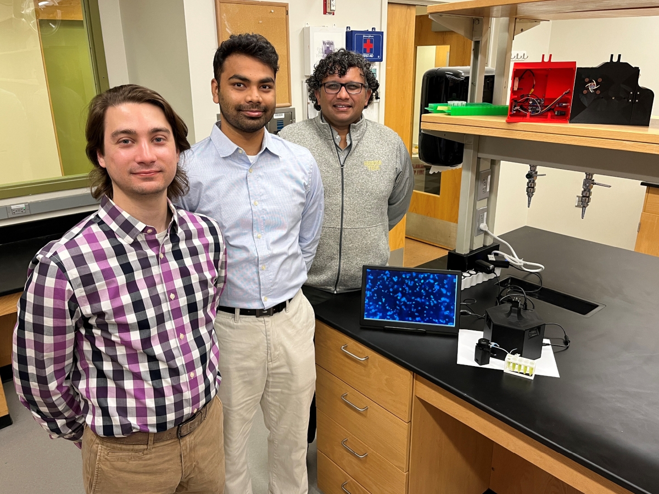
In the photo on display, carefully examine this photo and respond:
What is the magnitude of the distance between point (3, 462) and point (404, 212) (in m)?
2.16

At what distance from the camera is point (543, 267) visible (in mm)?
2045

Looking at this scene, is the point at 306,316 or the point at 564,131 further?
the point at 306,316

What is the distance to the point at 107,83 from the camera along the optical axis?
9.53 feet

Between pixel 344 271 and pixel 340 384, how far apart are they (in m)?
0.42

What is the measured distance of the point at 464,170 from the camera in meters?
1.88

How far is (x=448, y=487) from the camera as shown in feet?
5.95

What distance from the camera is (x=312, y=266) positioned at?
1.92 meters

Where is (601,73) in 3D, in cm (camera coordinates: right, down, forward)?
(77, -49, 140)

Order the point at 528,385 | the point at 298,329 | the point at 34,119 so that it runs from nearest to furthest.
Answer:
the point at 528,385
the point at 298,329
the point at 34,119

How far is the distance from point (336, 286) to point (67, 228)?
1.87m

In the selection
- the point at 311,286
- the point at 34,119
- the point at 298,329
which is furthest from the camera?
the point at 34,119

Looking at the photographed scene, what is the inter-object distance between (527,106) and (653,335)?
0.84 meters

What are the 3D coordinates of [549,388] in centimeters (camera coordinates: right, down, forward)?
(59, 38, 132)

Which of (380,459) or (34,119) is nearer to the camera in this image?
(380,459)

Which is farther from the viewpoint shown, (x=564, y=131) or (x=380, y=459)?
(x=380, y=459)

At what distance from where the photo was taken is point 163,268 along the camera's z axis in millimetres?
1213

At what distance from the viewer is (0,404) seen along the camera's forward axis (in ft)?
8.04

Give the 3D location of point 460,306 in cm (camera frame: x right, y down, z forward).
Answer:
(44, 20, 165)

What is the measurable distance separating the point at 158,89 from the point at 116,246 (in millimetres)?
1964

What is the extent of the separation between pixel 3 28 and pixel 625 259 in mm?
3274

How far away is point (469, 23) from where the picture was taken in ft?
5.99

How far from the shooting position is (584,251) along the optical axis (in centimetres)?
232
